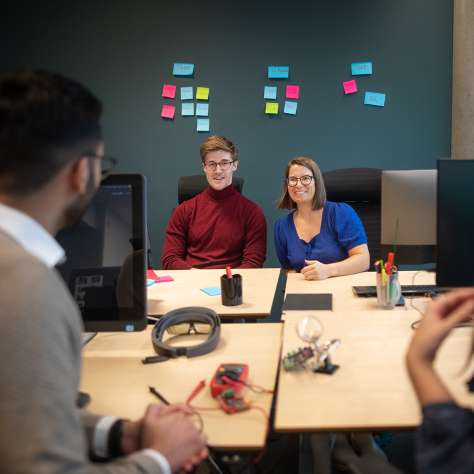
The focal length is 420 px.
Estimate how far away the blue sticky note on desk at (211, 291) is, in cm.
177.8
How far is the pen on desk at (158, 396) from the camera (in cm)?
93.8
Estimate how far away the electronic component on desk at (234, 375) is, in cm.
95.7
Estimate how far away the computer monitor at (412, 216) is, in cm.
161.4
